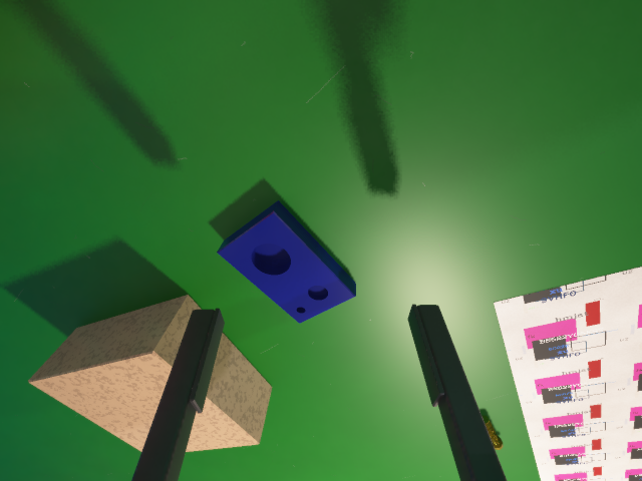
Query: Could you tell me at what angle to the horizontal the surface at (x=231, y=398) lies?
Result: 90°
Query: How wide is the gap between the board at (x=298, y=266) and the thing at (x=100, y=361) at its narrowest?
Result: 1.8 inches
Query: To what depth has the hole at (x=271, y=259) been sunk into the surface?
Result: 0.3 inches
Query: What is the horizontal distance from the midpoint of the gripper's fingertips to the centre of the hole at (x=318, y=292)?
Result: 0.7 inches
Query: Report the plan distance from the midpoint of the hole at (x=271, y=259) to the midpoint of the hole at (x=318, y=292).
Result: 1.2 inches
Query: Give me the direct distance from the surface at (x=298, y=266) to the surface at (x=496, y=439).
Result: 8.5 inches
